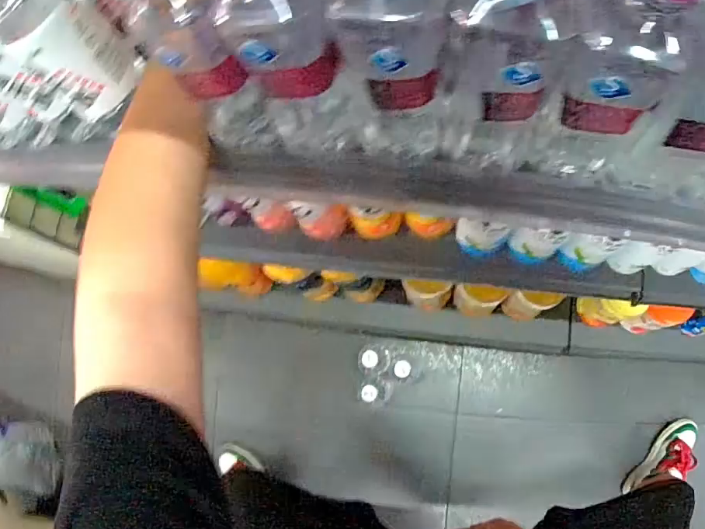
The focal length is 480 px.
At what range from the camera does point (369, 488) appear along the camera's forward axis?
1034mm

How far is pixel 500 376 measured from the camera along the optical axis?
1.05m

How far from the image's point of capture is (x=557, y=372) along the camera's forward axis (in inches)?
40.55

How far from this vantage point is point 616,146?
24.7cm

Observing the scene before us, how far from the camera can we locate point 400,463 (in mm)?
1042

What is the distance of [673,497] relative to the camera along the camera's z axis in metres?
0.54

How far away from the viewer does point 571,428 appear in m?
1.00

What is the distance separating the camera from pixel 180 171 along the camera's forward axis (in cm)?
29.2

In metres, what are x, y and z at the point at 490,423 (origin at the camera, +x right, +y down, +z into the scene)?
(0.308, 0.369, 1.027)

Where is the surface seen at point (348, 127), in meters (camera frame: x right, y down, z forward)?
(-0.005, -0.087, 0.299)

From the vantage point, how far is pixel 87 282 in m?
0.25

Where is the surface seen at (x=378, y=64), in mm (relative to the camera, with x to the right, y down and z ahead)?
(9, -95, 215)
